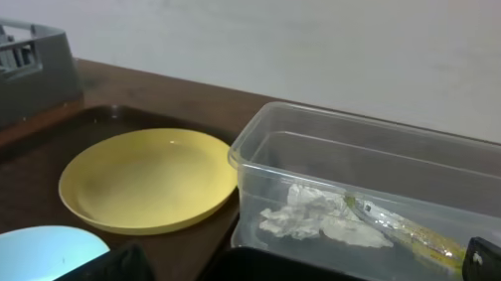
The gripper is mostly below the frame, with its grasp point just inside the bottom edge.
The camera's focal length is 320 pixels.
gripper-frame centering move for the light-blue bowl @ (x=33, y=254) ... Left 0.196 meters / down 0.097 meters.
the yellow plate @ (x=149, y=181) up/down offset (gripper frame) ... Down 0.113 meters.
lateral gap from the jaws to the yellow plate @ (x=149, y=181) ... Left 0.171 meters.
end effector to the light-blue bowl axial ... 0.109 meters.
